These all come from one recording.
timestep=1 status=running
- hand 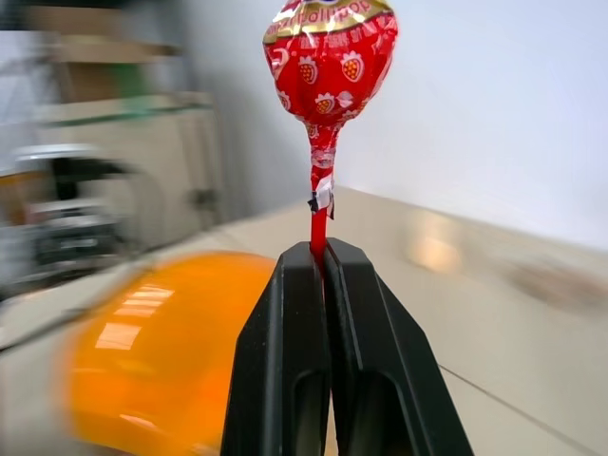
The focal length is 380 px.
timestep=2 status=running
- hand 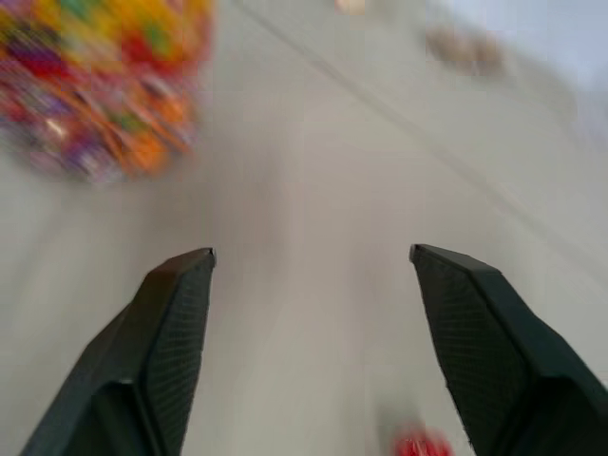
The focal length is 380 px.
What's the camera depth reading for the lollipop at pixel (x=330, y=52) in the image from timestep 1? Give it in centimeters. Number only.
8.4
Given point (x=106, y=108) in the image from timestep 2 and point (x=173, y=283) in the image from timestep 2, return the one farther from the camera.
point (x=106, y=108) in the image from timestep 2
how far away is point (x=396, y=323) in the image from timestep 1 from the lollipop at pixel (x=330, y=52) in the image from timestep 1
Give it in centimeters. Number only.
6.0
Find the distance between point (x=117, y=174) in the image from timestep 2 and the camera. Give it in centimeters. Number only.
22.4
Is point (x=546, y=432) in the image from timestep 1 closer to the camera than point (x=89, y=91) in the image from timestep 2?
Nope.
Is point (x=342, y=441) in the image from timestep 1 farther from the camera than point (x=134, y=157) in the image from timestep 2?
Nope.
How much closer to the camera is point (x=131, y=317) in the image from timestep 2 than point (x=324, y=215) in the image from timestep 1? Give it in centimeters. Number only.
2.5
